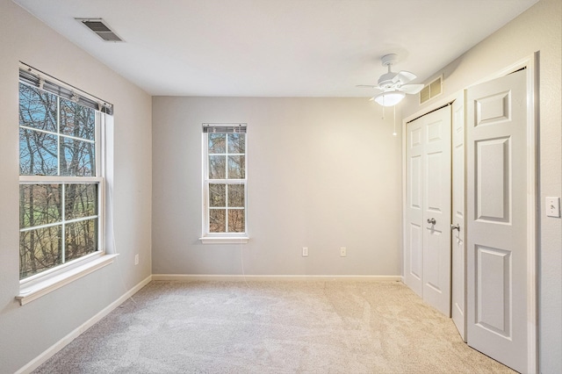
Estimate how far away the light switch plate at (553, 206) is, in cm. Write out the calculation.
Endpoints: (552, 196), (552, 217)
Physical size ≈ 13.3 cm
Size in pixels = 217 - 196 = 21 px
Focal length ≈ 260 px
Depth = focal length * physical size / size in pixels = 260 * 13.3 / 21 = 164.7 cm
